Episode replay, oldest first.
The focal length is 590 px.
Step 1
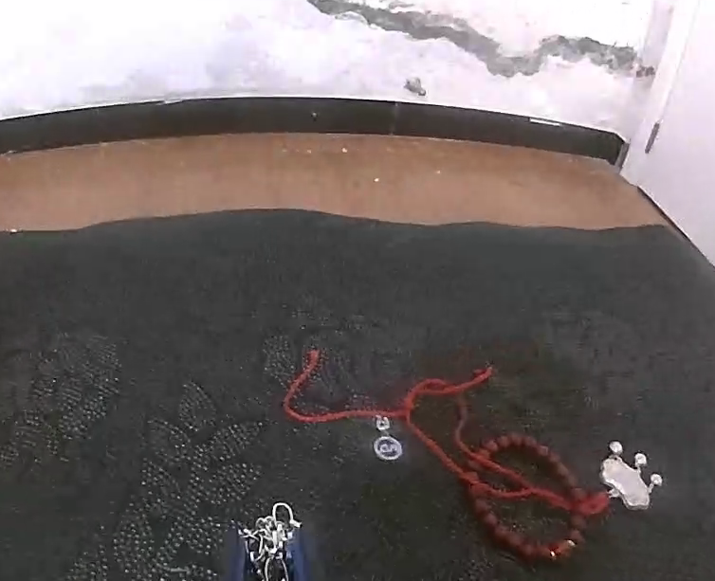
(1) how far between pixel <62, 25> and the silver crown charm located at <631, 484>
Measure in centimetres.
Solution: 144.7 centimetres.
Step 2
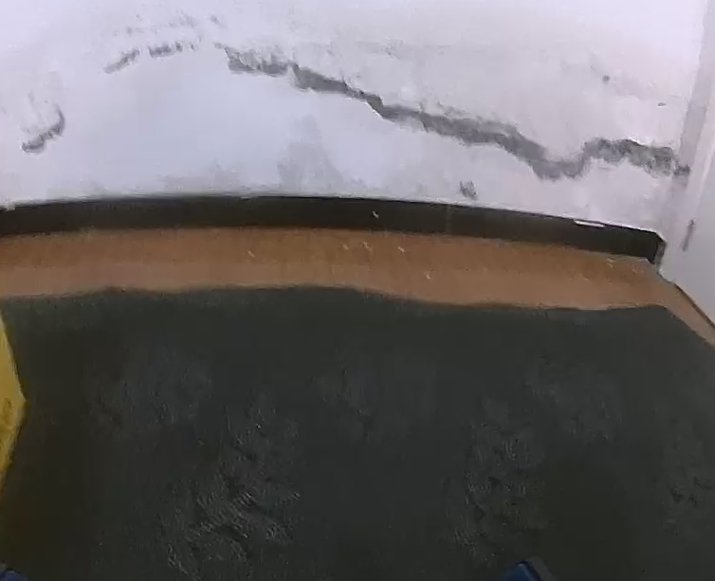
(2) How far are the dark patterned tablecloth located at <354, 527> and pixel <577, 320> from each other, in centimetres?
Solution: 33.9 centimetres.
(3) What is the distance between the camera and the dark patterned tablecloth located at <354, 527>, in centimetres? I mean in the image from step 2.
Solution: 29.8 centimetres.
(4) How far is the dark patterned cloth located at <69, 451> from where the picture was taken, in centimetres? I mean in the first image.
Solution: 23.1 centimetres.
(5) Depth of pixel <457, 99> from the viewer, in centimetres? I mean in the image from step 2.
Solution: 157.3 centimetres.
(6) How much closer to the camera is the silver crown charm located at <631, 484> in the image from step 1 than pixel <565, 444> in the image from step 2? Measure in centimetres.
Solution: 11.2 centimetres.
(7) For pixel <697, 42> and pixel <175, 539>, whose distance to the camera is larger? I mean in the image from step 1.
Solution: Pixel <697, 42>.
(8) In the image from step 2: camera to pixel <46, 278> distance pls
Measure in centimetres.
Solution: 133.4 centimetres.
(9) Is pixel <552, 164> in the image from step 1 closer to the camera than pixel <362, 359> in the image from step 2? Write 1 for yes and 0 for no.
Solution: 0
